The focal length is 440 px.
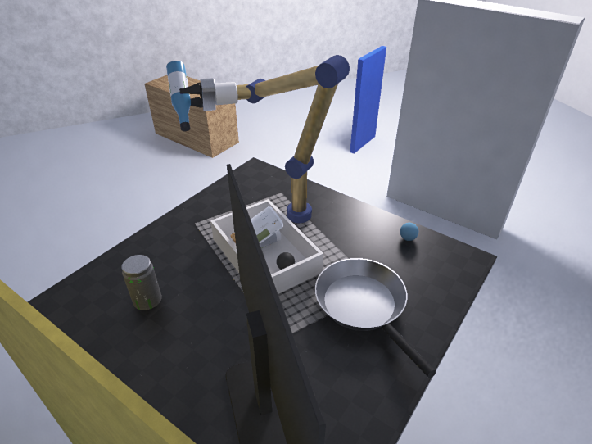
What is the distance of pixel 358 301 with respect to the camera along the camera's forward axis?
1.175 m

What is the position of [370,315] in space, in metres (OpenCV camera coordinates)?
(0.193, 0.243, 1.136)

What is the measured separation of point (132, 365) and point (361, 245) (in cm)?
71.5

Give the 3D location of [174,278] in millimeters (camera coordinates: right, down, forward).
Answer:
(-340, 160, 1249)

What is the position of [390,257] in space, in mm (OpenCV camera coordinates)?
(284, 107, 1313)

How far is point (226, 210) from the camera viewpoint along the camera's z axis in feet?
4.898

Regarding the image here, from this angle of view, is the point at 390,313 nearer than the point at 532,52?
Yes

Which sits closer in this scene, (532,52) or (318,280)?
(318,280)

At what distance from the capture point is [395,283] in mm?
1191

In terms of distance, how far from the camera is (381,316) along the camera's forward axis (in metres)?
1.134

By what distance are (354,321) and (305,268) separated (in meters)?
0.196

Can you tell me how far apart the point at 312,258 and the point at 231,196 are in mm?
367

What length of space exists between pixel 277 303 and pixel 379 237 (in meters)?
0.825

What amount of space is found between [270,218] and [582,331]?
1.682 metres

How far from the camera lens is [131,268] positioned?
3.568 ft

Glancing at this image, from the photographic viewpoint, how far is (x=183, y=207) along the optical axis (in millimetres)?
1503

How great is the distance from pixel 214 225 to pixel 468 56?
5.050 feet

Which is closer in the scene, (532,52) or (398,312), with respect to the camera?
(398,312)

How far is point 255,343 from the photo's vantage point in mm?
771

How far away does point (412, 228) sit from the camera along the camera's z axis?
4.381ft

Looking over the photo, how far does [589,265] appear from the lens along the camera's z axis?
2348mm
